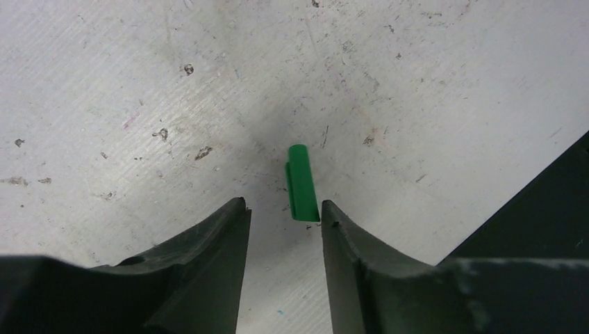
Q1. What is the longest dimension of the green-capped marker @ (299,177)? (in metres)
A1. 0.043 m

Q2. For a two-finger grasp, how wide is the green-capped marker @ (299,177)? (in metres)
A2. 0.015 m

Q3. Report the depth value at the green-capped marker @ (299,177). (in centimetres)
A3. 17.0 cm

